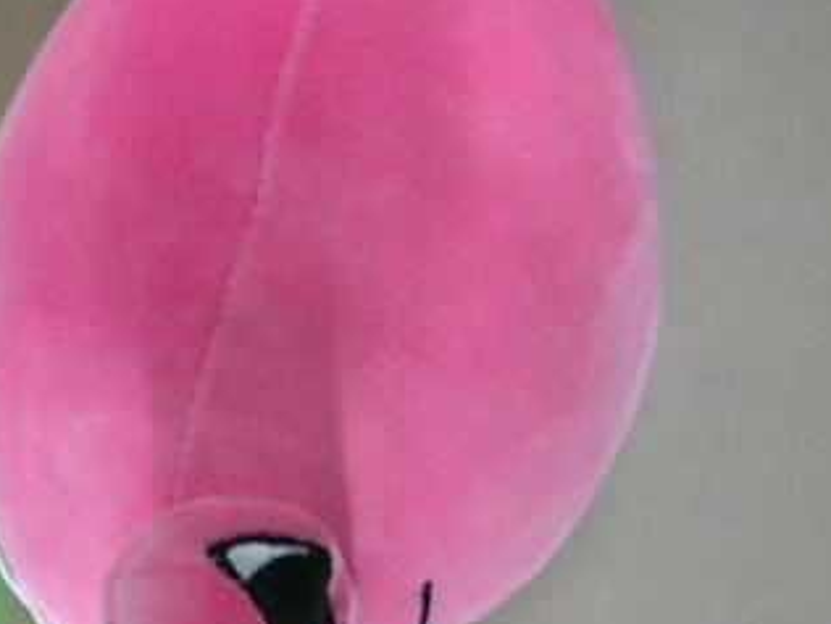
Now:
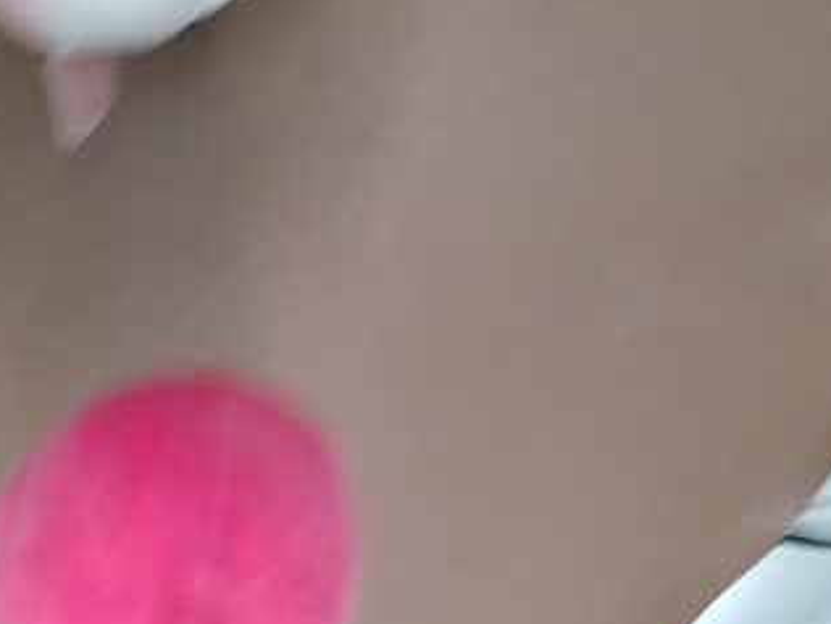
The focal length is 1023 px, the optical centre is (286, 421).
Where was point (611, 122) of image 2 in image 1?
[792, 515]
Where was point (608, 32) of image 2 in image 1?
[771, 451]
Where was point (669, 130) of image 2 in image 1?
out of view
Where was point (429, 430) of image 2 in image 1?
out of view
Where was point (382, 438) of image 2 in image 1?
out of view
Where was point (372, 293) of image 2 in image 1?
out of view
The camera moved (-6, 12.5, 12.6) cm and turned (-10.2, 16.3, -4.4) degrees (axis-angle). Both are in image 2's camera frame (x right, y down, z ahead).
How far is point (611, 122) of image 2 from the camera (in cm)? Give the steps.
In image 1: (792, 515)
Lens distortion: small
Corrected for the turn = (792, 515) rotated by (10.2, -16.3, 4.4) degrees = (464, 356)
Disparity in y = 356 - 122 = 234 px
Pixels from centre = 356 - 421 = -65 px
Depth = (focal length * move down - pixels from centre * move ahead) / disparity = (1023 * 12.5 - (-65) * 12.6) / 234 = (12787.5 - (-819)) / 234 = 13606.5 / 234 = 58.1 cm
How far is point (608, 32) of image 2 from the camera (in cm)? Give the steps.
In image 1: (771, 451)
Lens distortion: small
Corrected for the turn = (771, 451) rotated by (10.2, -16.3, 4.4) degrees = (455, 296)
Disparity in y = 296 - 32 = 264 px
Pixels from centre = 296 - 421 = -125 px
Depth = (focal length * move down - pixels from centre * move ahead) / disparity = (1023 * 12.5 - (-125) * 12.6) / 264 = (12787.5 - (-1575)) / 264 = 14362.5 / 264 = 54.4 cm
